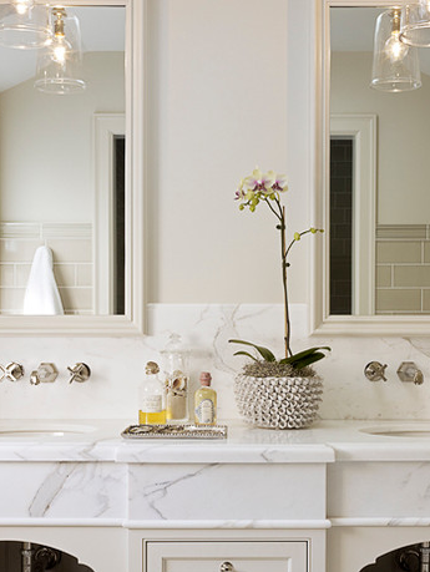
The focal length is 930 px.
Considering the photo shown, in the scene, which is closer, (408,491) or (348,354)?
(408,491)

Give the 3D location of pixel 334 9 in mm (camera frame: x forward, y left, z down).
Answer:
(2821, -364, -842)

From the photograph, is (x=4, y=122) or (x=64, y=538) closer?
(x=64, y=538)

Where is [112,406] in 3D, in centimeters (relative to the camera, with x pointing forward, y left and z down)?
(287, 31, 37)

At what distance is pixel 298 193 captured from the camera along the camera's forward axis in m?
2.84

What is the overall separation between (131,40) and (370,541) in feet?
5.26

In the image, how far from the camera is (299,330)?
9.31 feet

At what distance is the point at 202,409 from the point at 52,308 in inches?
22.1

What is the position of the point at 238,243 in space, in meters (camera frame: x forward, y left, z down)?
(2.84, -0.07, -0.13)

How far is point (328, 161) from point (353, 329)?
51cm

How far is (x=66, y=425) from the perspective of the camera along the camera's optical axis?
2.77 metres

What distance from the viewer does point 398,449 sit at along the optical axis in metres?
2.34

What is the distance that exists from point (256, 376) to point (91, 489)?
0.56 metres

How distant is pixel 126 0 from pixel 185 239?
751mm

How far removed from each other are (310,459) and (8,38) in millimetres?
1368

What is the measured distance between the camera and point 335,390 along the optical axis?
9.32 ft

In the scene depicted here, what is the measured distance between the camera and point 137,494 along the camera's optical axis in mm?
2346

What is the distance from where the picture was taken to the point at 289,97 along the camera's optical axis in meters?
2.84

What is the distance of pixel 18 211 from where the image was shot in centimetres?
284

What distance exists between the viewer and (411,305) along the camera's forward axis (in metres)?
2.81

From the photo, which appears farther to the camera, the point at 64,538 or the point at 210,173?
the point at 210,173
